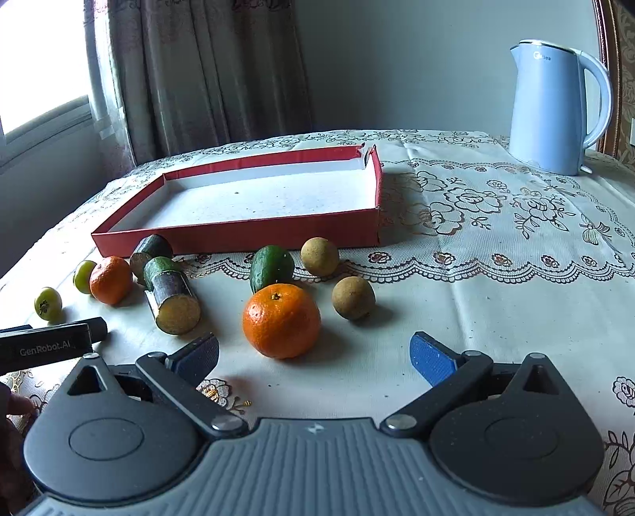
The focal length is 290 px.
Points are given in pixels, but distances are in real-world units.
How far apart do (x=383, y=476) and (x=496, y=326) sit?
15.8cm

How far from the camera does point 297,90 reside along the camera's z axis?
1212 mm

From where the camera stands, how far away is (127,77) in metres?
0.596

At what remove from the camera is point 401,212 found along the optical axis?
0.289 metres

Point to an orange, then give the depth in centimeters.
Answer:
[282, 320], 15.1 centimeters

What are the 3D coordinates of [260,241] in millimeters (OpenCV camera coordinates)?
(-46, -19, 252)

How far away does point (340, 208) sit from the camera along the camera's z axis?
12.16 inches

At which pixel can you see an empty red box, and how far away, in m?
[246, 234], 0.246 m

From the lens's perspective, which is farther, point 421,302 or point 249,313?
point 421,302

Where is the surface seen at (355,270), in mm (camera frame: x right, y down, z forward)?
(31, 4, 225)

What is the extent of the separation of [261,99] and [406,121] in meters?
0.612

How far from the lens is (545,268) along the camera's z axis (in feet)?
0.640

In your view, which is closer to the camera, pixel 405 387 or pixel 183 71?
pixel 405 387

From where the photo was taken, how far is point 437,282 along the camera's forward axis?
0.665ft

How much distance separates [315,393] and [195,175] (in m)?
0.387

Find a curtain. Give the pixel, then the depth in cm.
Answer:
(206, 76), 80.6 cm

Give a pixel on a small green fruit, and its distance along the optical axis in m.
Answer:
[272,268], 0.199 m

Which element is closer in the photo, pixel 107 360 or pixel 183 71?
pixel 107 360

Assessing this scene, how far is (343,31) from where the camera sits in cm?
96.2

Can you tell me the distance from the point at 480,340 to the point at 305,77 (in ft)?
4.514

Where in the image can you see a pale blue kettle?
(556, 107)

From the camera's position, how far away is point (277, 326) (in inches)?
5.90
